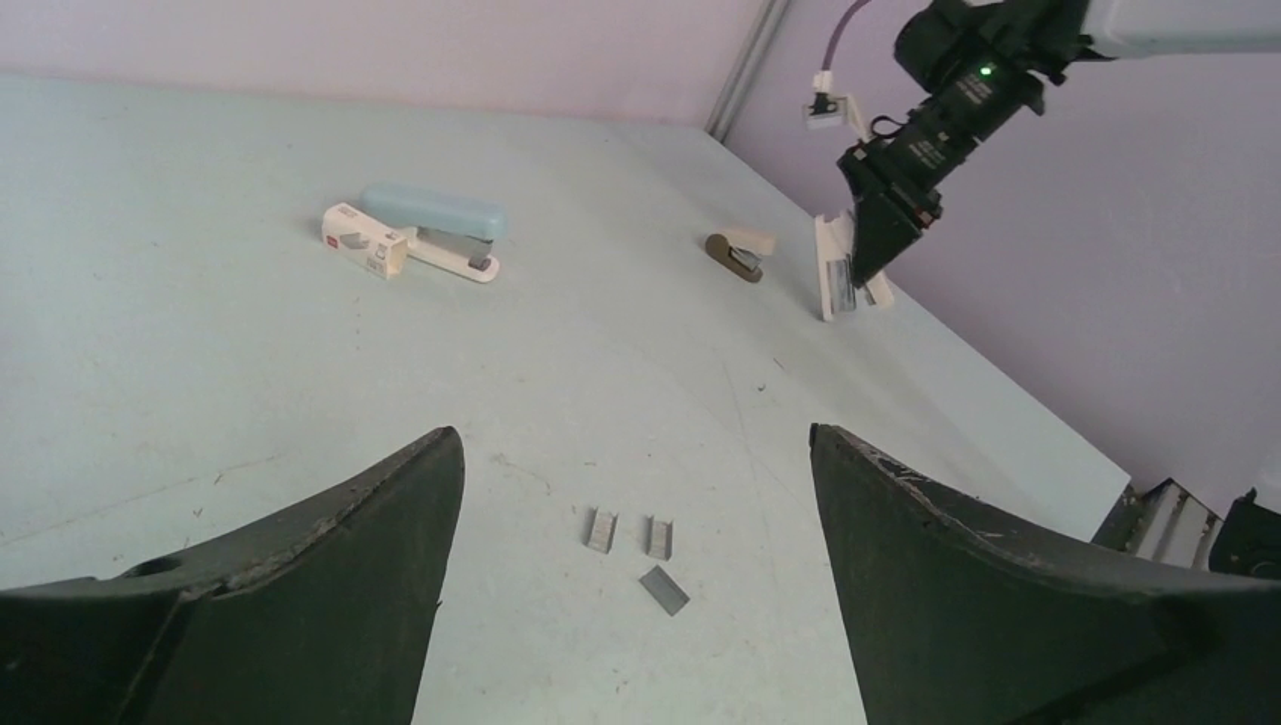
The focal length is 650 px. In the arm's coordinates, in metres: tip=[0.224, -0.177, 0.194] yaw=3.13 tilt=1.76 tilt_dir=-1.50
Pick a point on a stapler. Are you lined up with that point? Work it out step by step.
Stapler: pixel (450, 225)
Going straight down, the gripper lands: below the picture
Error right in the picture ≈ -0.089 m
Error up in the picture ≈ 0.315 m
Picture right, in the arm's axes = (cos(yaw), sin(yaw)) = (cos(3.13), sin(3.13)) = (-1.000, 0.012)
Picture up, in the arm's axes = (-sin(yaw), cos(yaw)) = (-0.012, -1.000)
Move = error right · picture right + error up · picture up = -0.089 · (-1.000, 0.012) + 0.315 · (-0.012, -1.000) = (0.085, -0.316) m
Goal = tip + move = (0.224, -0.177) + (0.085, -0.316) = (0.309, -0.493) m
Distance to move = √(0.085² + (-0.316)²) = 0.327 m
Lined up (within 0.02 m)? 0.327 ≥ 0.02, so no
